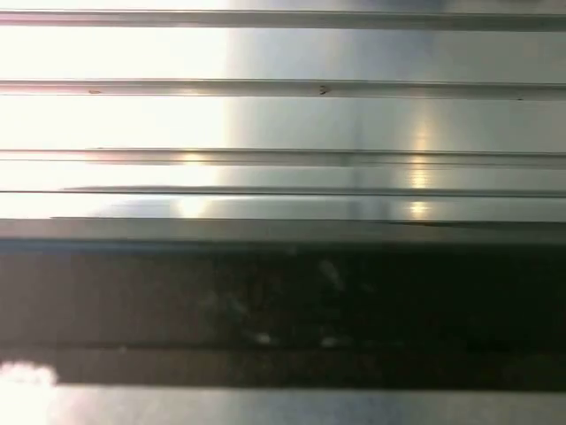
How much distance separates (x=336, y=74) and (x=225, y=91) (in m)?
0.07

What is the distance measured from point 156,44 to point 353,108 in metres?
0.12

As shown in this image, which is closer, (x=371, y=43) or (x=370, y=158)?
(x=371, y=43)

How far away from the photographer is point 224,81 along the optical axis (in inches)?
8.03

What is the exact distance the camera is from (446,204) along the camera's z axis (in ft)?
0.75

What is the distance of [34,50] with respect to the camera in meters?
0.20

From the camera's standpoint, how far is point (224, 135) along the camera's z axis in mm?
219

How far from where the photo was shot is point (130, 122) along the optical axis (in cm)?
21.6

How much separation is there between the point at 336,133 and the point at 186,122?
0.09 m

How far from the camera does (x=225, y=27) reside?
7.99 inches

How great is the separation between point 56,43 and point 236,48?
0.10 metres

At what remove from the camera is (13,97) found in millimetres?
206

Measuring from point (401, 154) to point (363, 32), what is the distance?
7.8 centimetres

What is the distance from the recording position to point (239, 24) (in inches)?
7.99

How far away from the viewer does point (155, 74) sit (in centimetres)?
20.2

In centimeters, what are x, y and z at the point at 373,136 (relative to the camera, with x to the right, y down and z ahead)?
(5.9, -5.0, 22.2)

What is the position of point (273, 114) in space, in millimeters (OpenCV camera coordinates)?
(-4, -63, 217)

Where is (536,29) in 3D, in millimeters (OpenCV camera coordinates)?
(149, -109, 202)

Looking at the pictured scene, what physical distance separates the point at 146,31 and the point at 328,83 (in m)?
0.11
